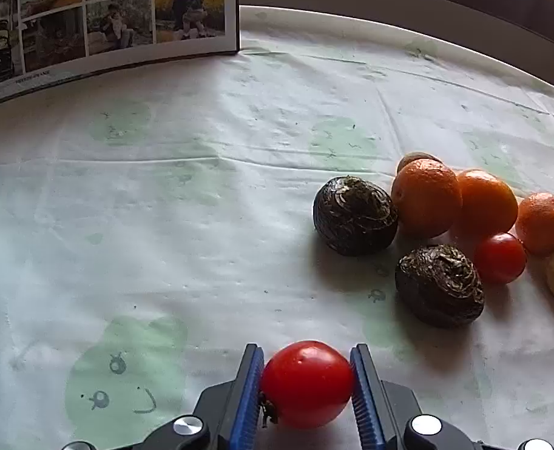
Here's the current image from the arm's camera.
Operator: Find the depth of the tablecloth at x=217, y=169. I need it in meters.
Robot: 0.209 m
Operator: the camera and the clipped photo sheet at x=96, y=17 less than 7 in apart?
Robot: no
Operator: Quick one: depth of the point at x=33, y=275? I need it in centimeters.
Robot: 14.8 cm
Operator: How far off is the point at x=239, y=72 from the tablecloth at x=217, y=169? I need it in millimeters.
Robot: 143 mm
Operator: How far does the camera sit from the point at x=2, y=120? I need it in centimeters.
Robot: 25.0 cm
